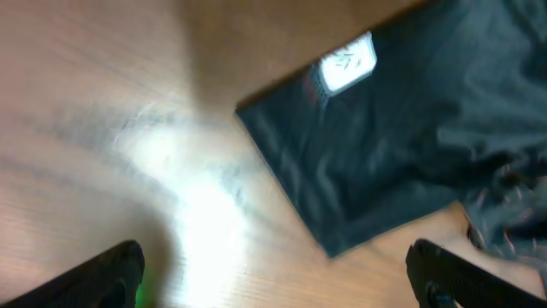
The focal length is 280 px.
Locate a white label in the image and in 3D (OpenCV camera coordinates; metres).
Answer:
(348,62), at (0.050, -0.060, 0.186)

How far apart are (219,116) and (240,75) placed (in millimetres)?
30

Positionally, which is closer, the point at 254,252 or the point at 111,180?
the point at 111,180

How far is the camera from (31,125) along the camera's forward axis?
0.17 m

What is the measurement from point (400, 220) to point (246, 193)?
123 mm

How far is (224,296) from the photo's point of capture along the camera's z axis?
0.24 meters

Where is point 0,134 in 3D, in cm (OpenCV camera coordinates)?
(-16.6, -1.2, 17.1)

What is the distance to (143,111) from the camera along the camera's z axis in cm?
17.9

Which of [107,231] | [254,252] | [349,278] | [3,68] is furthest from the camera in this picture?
[349,278]

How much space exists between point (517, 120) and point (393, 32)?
12.0 centimetres

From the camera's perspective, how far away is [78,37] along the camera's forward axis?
160 millimetres

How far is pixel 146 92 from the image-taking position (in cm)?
17.5

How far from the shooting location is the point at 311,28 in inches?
6.96

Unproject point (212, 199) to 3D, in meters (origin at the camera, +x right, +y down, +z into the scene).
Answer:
(-0.045, 0.034, 0.208)

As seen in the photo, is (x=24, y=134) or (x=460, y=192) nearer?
(x=24, y=134)

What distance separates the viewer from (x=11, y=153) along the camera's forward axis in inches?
6.93

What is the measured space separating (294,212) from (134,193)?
11.8 centimetres

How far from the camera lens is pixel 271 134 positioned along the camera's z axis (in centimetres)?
19.5
